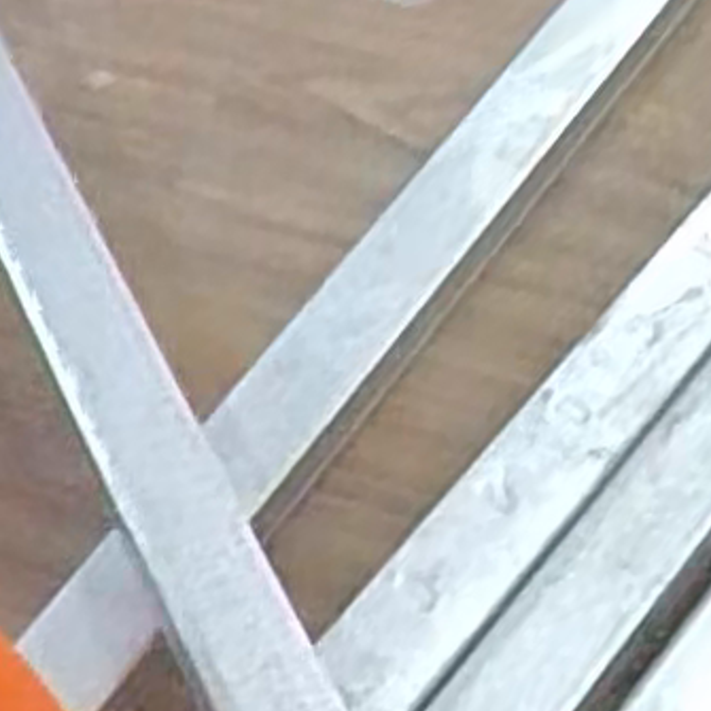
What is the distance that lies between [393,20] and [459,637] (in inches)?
12.19

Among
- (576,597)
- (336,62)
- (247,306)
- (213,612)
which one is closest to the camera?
(213,612)

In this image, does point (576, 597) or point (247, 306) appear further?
point (247, 306)

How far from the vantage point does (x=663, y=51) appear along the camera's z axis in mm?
693

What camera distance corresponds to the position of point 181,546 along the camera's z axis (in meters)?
0.488

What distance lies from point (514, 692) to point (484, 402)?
0.135 m

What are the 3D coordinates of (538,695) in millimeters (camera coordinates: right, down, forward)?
(58, 109, 508)

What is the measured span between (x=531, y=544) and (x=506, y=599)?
0.024m

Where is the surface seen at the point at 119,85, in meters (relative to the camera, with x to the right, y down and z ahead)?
(-0.106, -0.122, 0.687)

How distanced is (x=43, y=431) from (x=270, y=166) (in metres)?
0.157

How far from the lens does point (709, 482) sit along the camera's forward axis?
551 mm

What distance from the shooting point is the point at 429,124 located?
0.674 m

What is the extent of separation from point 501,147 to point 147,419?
0.618ft

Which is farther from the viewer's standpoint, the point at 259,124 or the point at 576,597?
the point at 259,124

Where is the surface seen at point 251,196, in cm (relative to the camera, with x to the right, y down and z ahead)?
(-4.4, -6.7, 64.6)

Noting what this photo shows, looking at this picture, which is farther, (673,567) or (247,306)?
(247,306)

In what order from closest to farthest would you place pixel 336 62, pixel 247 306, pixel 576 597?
pixel 576 597 < pixel 247 306 < pixel 336 62

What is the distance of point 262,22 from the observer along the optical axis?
0.691 metres

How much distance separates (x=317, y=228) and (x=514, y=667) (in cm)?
20.5

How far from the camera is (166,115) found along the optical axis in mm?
677

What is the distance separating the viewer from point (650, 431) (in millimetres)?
563

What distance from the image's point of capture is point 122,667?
516 millimetres

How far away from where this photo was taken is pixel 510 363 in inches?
24.33
